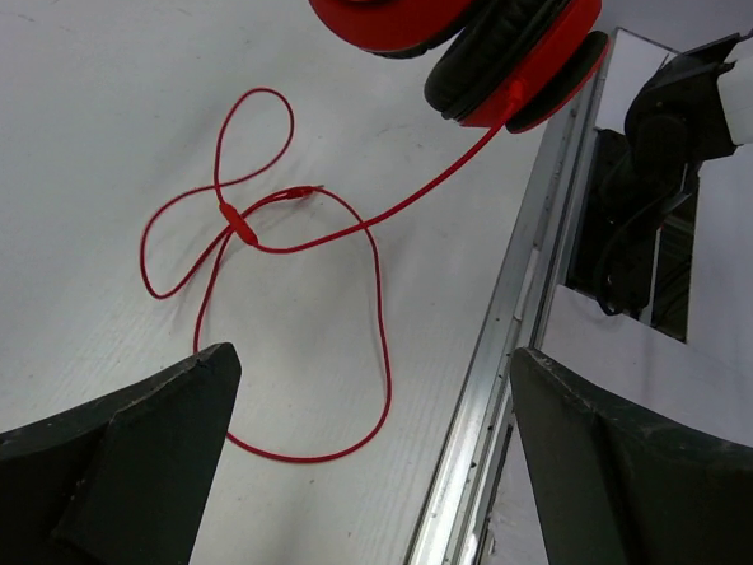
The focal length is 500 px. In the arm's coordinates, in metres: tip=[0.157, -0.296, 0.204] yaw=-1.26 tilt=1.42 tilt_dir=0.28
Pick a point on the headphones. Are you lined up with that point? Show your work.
Headphones: at (528, 38)
Spot straight below the gripper: (323, 478)
Offset right in the picture: about 0.052 m
Offset up in the picture: about 0.122 m
Picture right, in the arm's axes = (cos(yaw), sin(yaw)) = (cos(-1.26), sin(-1.26)) = (0.306, -0.952)
Picture up, in the arm's axes = (-sin(yaw), cos(yaw)) = (0.952, 0.306)
Move = offset right * picture right + offset up * picture up = 0.052 * (0.306, -0.952) + 0.122 * (0.952, 0.306) = (0.132, -0.012) m
Goal = tip + move = (0.157, -0.296) + (0.132, -0.012) = (0.289, -0.308) m
Distance to move = sqrt(0.132^2 + (-0.012)^2) = 0.133 m
Lined up (within 0.02 m)? 0.133 >= 0.02, so no
